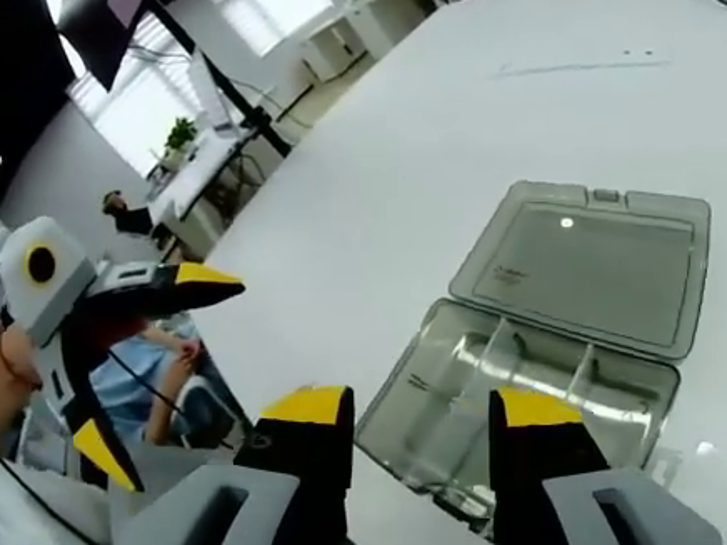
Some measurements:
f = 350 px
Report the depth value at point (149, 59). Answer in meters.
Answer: ~3.580 m
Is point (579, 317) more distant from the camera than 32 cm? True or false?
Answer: False
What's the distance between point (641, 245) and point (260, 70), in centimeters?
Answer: ~531.5 cm
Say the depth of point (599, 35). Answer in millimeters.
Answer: ~346 mm
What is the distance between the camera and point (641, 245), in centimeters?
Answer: ~17.5 cm
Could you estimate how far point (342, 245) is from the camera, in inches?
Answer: ~16.7 in
